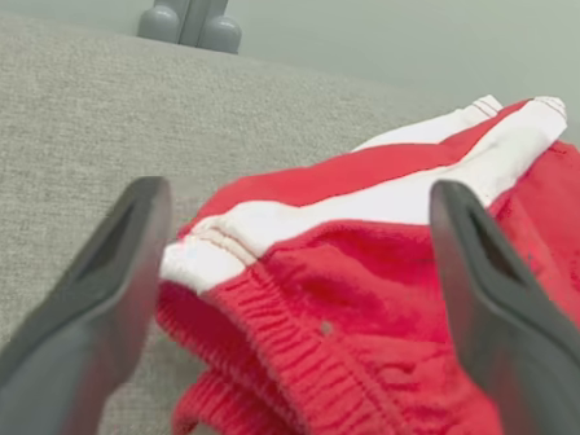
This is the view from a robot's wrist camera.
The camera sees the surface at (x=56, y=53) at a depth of 286 millimeters.
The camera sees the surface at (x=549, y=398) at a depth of 70 millimeters.
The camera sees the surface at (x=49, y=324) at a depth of 76 millimeters.
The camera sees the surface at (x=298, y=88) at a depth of 333 millimeters.
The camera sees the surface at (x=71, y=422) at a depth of 71 millimeters.
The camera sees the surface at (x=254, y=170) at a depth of 259 millimeters.
